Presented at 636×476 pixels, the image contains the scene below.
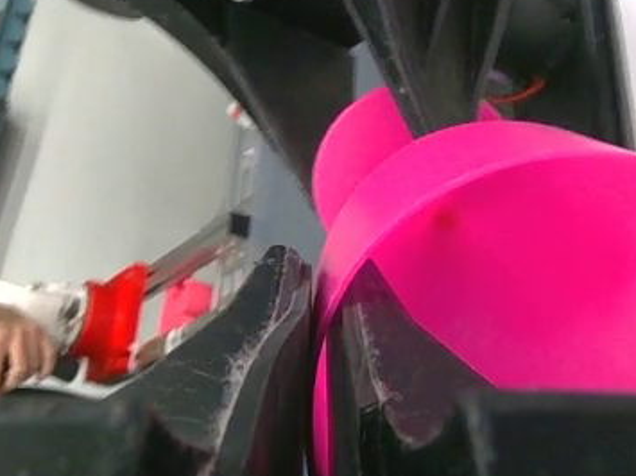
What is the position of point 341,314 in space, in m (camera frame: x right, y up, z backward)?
(0.004, -0.011, -0.116)

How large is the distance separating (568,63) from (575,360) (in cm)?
39.4

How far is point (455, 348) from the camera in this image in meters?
0.171

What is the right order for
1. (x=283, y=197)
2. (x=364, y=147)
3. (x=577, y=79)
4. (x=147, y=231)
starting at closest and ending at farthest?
(x=364, y=147) → (x=577, y=79) → (x=283, y=197) → (x=147, y=231)

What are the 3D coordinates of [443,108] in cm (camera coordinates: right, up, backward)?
(3.9, 4.1, -23.9)

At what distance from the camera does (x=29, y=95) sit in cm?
225.2

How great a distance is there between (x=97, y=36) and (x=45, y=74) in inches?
8.59

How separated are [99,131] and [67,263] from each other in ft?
1.388

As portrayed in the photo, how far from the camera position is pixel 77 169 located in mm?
2248

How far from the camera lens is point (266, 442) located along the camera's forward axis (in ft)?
0.265

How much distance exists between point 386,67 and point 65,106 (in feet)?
7.285

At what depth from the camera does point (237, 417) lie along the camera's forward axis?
2.78 inches

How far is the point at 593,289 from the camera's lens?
0.163 metres

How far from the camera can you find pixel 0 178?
2140mm

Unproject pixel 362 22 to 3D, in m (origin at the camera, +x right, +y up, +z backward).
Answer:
(0.014, 0.066, -0.230)

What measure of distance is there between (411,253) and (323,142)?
118 mm

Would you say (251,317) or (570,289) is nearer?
(251,317)

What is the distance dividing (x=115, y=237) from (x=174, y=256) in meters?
1.205

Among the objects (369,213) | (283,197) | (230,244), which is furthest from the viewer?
(230,244)

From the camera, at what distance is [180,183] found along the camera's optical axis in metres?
2.406

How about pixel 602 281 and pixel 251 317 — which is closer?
pixel 251 317

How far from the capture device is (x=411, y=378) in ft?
0.277

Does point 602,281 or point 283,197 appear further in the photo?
point 283,197
